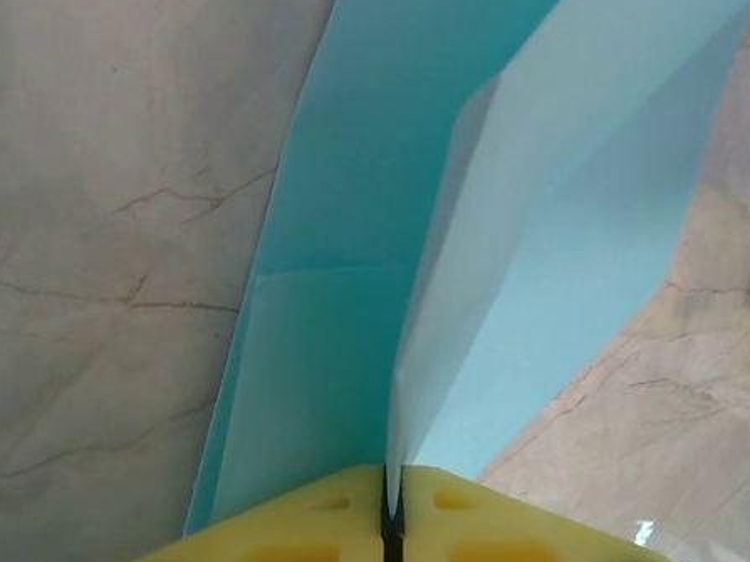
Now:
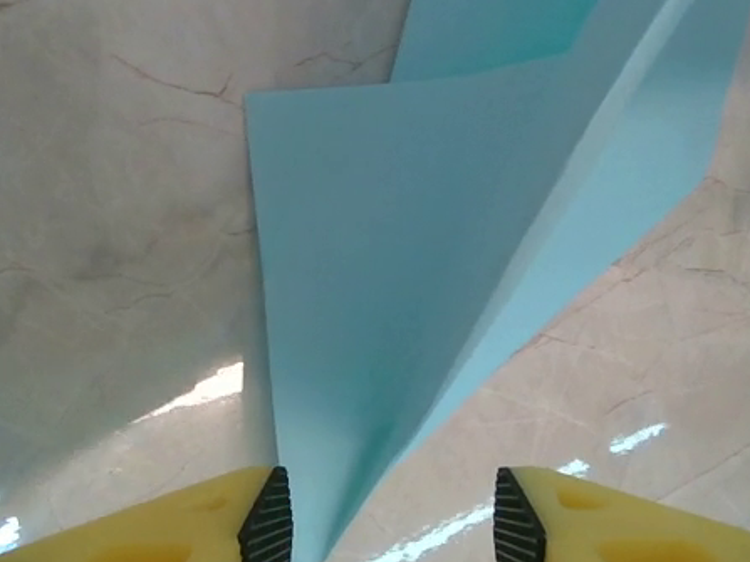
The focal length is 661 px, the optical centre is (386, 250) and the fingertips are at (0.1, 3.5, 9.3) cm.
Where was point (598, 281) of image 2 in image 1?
[534, 420]
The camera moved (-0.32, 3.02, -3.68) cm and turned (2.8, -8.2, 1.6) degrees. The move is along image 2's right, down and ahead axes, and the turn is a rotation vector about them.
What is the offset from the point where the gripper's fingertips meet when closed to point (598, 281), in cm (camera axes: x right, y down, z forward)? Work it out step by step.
In image 1: (534, 420)
Lens distortion: small
Corrected for the turn = (534, 420) rotated by (-2.8, 8.2, -1.6) degrees = (646, 458)
Disparity in y = 458 - 281 = 177 px
Pixels from centre = 458 - 250 = 208 px
Depth = (focal length × move down - pixels from centre × move ahead) / disparity = (661 × 3.02 - 208 × (-3.68)) / 177 = (1996.22 - (-765.44)) / 177 = 2761.66 / 177 = 15.6 cm
Right of the camera = (x - centre x) × depth / focal length = (598 - 386) × 15.6 / 661 = 5.0 cm
Down from the camera = (y - centre y) × depth / focal length = (281 - 250) × 15.6 / 661 = 0.7 cm
Offset = (right, down, depth) - fingertips = (5.0, 0.7, 15.6) - (0.1, 3.5, 9.3) = (4.9, -2.8, 6.3) cm
If I closed now, would that point be between the fingertips? no
